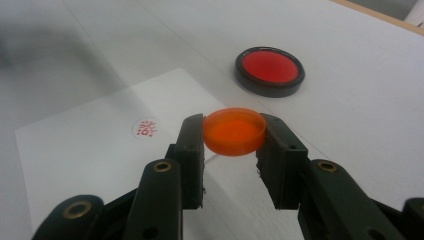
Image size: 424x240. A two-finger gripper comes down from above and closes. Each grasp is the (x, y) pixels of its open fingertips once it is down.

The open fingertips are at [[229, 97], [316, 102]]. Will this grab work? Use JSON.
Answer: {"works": false, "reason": "slips"}

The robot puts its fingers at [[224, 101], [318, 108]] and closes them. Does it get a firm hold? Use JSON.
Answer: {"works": false, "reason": "misses"}

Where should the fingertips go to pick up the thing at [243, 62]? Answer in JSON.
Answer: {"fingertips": [[225, 63], [312, 85]]}

